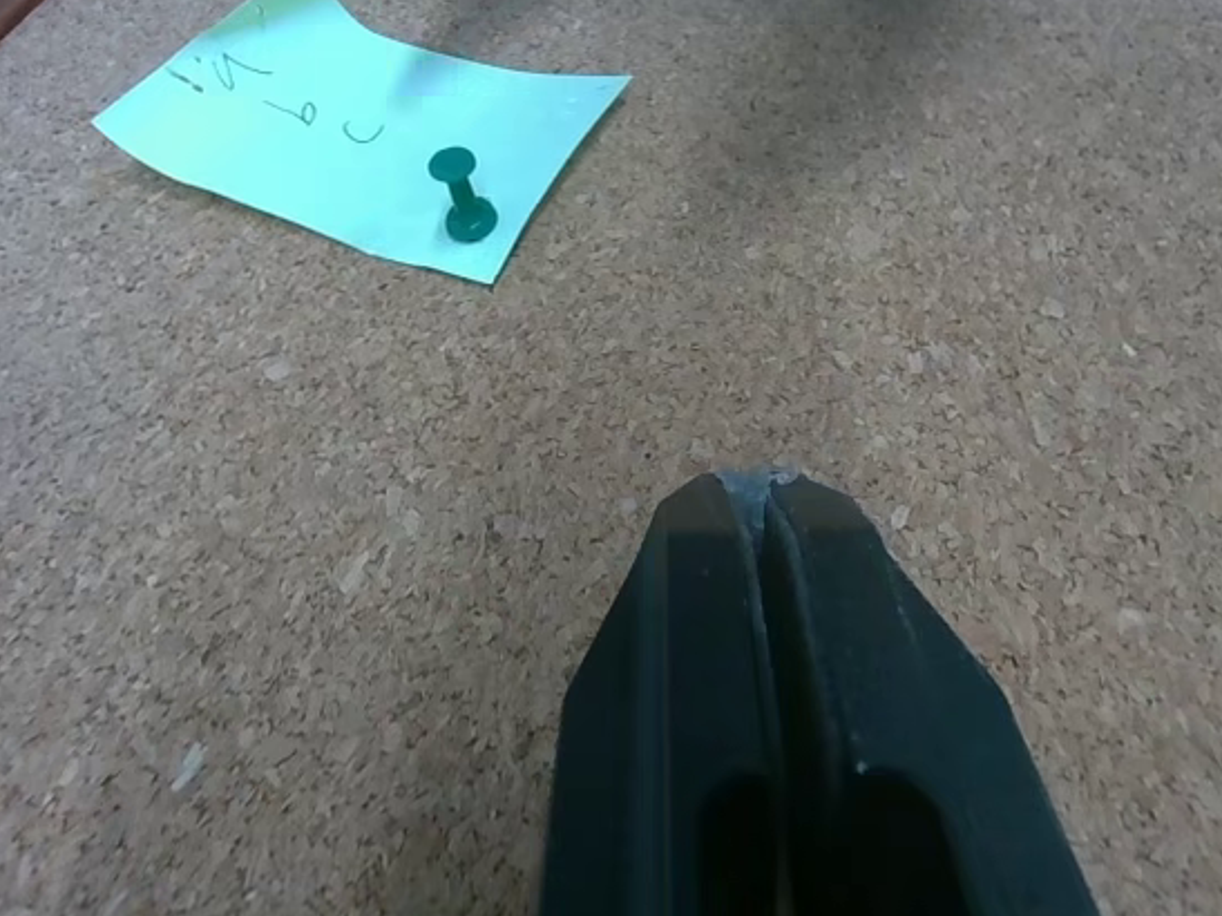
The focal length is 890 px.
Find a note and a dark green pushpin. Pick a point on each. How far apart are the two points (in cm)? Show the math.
Note: at (298, 115), depth: about 15.7 cm
Dark green pushpin: at (472, 217), depth: about 13.2 cm
Difference in the image plane: about 4.4 cm
Depth difference = 15.7 - 13.2 = 2.5 cm
Total distance = sqrt(difference in the image plane^2 + depth difference^2) = sqrt(4.4^2 + 2.5^2) = 5.1 cm
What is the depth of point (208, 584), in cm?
10.3
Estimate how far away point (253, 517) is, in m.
0.109
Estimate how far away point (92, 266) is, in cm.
13.7
